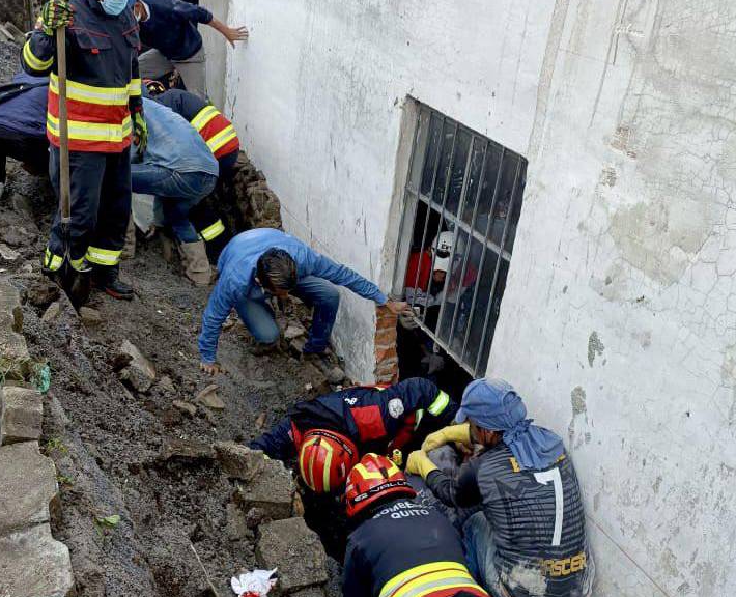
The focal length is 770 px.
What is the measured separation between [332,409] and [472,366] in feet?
2.78

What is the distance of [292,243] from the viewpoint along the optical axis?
5.02 meters

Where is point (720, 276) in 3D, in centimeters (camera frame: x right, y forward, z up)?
(125, 273, 8)

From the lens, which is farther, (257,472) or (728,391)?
(257,472)

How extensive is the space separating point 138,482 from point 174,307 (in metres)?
2.26

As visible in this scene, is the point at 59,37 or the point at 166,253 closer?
the point at 59,37

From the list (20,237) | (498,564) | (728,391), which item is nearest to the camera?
(728,391)

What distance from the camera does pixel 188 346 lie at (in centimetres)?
530

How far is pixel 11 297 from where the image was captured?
377 centimetres

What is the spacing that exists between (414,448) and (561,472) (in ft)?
4.63

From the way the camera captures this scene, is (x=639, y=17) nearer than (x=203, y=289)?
Yes

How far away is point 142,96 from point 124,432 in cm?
282

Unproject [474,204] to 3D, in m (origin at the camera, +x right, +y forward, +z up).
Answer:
(0.58, 4.21, 0.51)

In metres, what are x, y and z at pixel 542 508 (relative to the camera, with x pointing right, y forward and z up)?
(0.78, 3.42, -0.93)

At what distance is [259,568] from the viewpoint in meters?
3.58

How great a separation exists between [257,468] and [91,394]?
3.05 ft

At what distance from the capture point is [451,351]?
4.65 m

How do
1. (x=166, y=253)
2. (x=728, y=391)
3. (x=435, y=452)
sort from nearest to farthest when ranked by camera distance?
(x=728, y=391), (x=435, y=452), (x=166, y=253)

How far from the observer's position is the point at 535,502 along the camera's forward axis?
3438 millimetres

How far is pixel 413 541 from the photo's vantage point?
3.28m

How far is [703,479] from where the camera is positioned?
2.89 m

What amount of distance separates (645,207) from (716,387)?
0.73 metres

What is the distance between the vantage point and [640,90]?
296 cm
